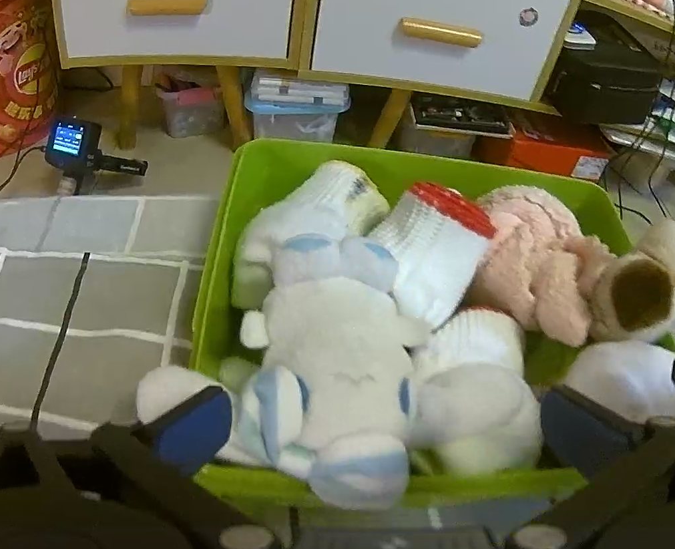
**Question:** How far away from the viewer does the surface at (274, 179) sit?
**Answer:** ~31.7 cm

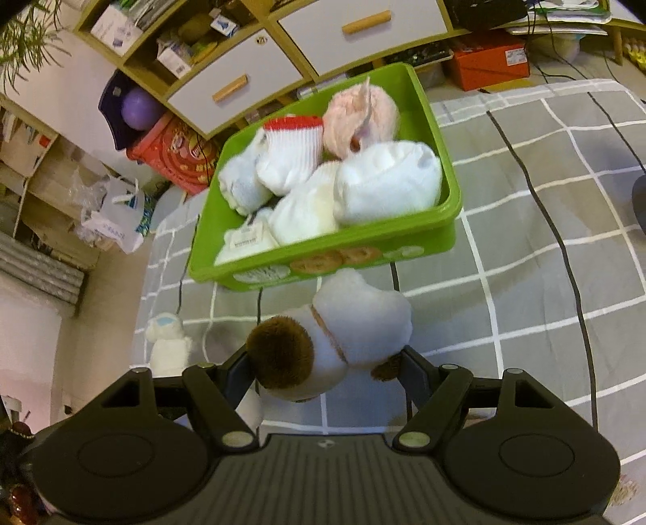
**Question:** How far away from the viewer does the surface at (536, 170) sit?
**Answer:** ~20.5 cm

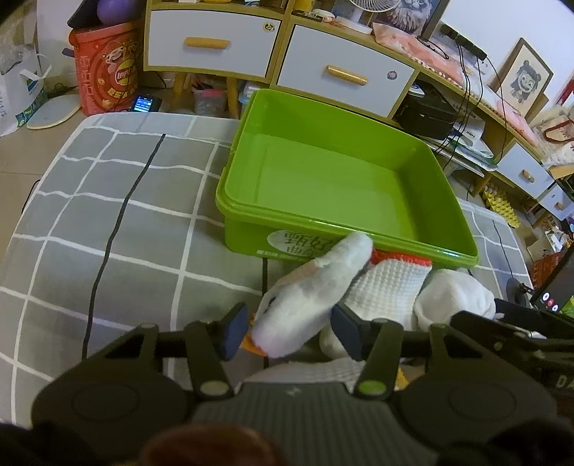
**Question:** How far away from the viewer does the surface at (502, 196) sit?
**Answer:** ~113.9 cm

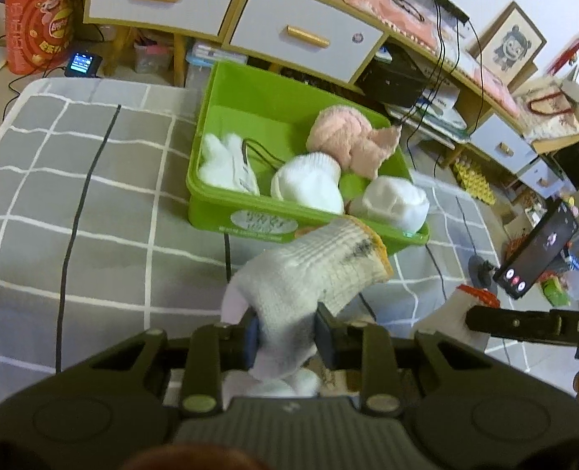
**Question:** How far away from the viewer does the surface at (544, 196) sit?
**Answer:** ~136.3 cm

